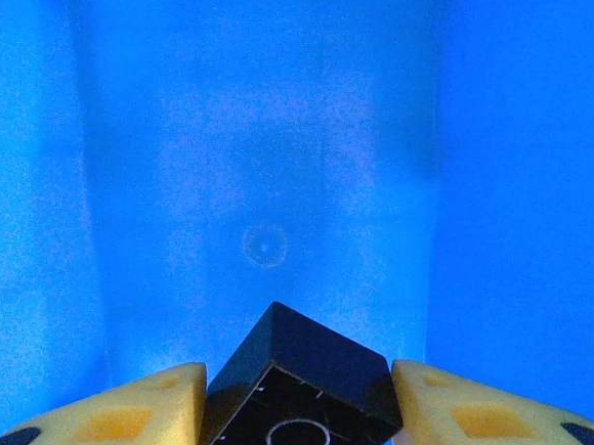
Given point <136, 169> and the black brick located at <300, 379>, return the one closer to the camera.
Looks like the black brick located at <300, 379>.

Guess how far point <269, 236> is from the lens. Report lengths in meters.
About 0.15 metres.

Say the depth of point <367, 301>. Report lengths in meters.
I'd say 0.15 metres.

